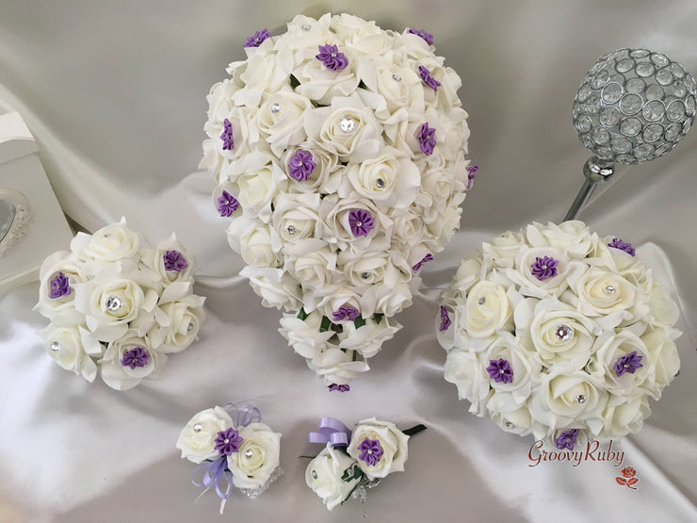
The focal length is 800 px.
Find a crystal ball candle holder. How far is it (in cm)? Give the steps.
Pixel: (634, 106)
Opposite edges: (577, 132), (693, 78)
Size in the image = sqrt((693 - 577)**2 + (132 - 78)**2) = 128 px
True size ~ 11.7 cm
Distance = focal length * true size / size in the image = 800 * 11.7 / 128 = 73.1 cm
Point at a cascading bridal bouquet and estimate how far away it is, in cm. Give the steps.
Pixel: (338, 178)
Opposite edges: (335, 387), (338, 17)
Size in the image = sqrt((338 - 335)**2 + (387 - 17)**2) = 370 px
True size ~ 30.8 cm
Distance = focal length * true size / size in the image = 800 * 30.8 / 370 = 66.6 cm
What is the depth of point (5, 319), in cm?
85.0
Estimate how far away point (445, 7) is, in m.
0.812
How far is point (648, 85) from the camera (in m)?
0.720
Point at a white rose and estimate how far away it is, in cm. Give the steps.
Pixel: (107, 243)
Opposite edges: (71, 248), (141, 240)
Size in the image = sqrt((141 - 71)**2 + (248 - 240)**2) = 70 px
True size ~ 6.6 cm
Distance = focal length * true size / size in the image = 800 * 6.6 / 70 = 75.4 cm
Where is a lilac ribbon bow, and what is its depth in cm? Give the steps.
Pixel: (331, 433)
Opposite edges: (307, 433), (350, 433)
Size in the image = 350 - 307 = 43 px
True size ~ 4.1 cm
Distance = focal length * true size / size in the image = 800 * 4.1 / 43 = 76.3 cm
